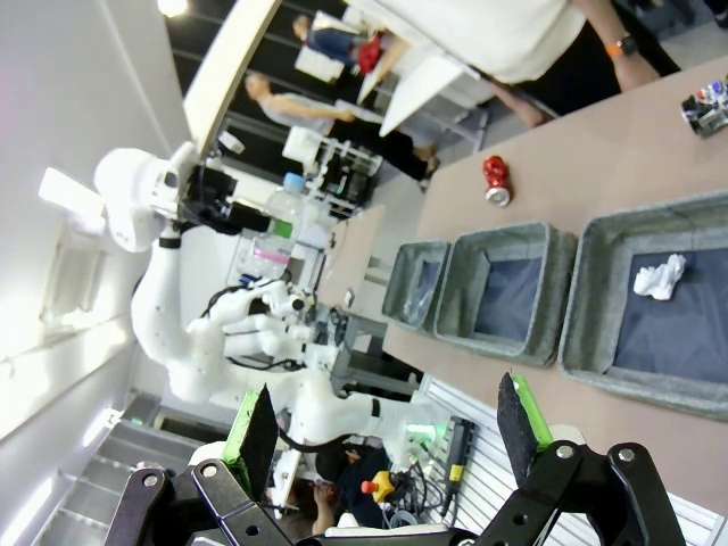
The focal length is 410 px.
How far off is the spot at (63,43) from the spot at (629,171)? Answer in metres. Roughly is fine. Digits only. 2.41
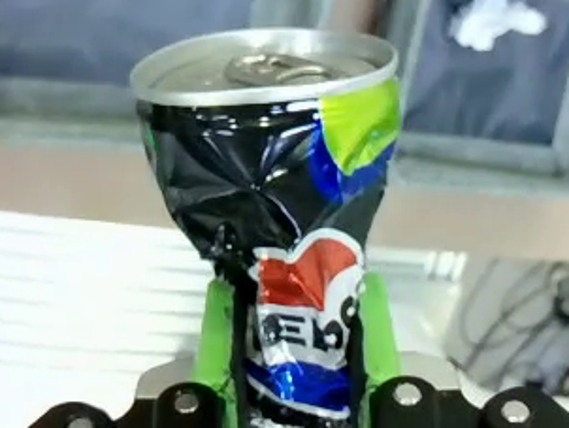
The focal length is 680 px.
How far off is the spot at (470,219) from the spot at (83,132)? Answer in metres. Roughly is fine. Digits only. 0.42
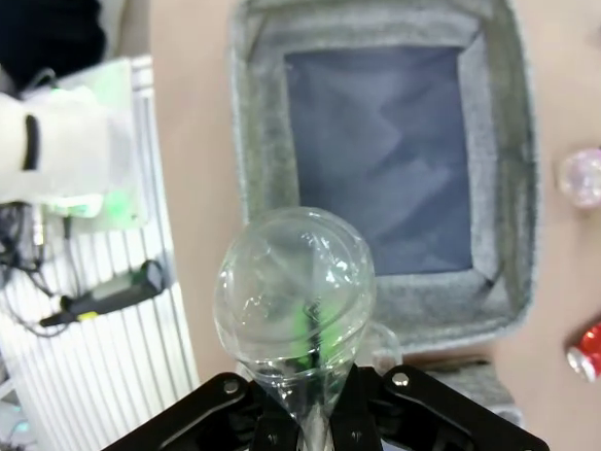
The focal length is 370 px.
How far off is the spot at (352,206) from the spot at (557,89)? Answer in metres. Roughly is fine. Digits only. 0.25
